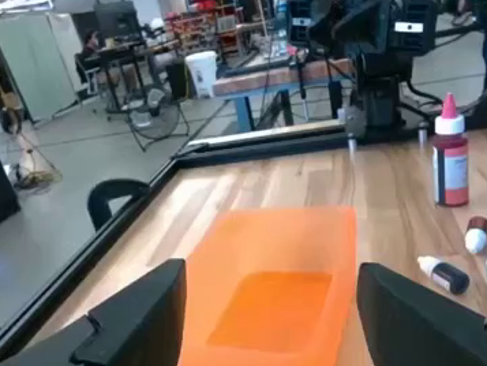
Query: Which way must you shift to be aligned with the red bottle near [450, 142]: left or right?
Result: Right.
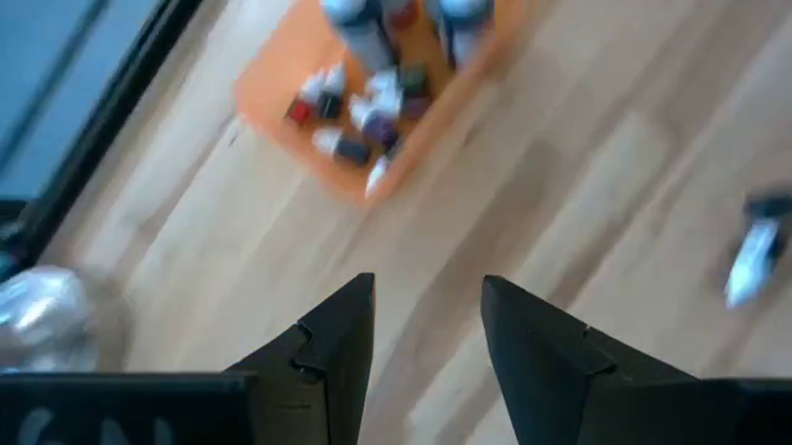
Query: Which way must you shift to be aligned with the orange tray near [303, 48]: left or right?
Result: Left.
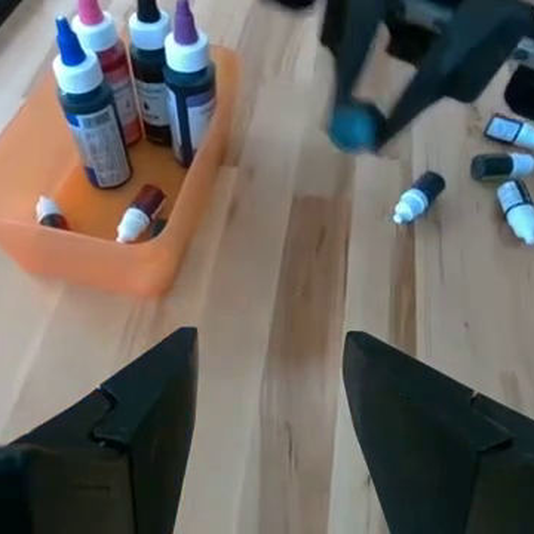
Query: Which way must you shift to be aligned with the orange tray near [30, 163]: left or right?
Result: Left.
